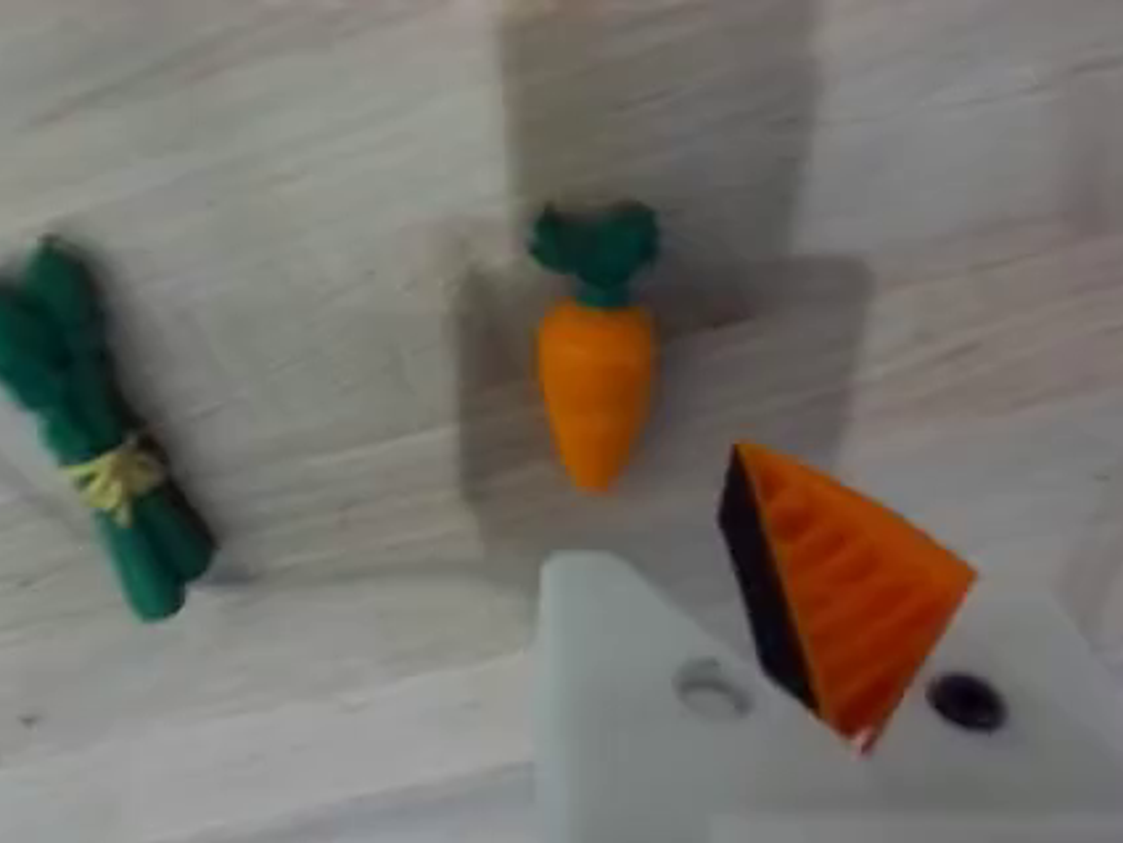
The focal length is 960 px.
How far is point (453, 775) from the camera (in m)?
0.31
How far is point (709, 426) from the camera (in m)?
0.27
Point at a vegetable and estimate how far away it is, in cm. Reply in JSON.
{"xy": [30, 329], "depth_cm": 23.4}
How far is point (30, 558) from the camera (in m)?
0.28
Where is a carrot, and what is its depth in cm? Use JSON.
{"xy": [593, 249], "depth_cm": 22.8}
